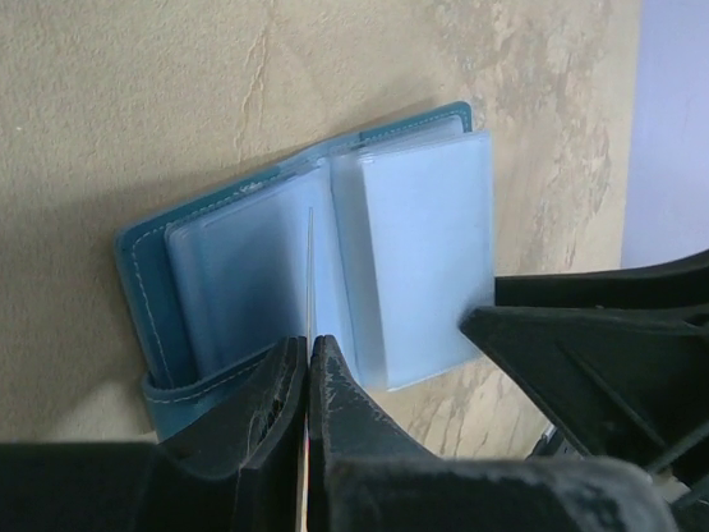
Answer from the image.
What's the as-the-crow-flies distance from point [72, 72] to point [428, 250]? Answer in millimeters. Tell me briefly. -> Approximately 130 millimetres.
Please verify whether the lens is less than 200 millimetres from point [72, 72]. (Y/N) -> Y
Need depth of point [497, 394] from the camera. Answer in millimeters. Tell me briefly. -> Looks like 371 millimetres.
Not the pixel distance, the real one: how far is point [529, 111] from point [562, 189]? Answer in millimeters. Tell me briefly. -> Somewhere around 95 millimetres.
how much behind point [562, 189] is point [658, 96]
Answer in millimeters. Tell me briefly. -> Approximately 136 millimetres.
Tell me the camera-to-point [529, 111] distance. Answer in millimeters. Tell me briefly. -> About 336 millimetres.
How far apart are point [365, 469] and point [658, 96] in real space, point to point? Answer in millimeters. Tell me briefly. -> I get 621 millimetres.
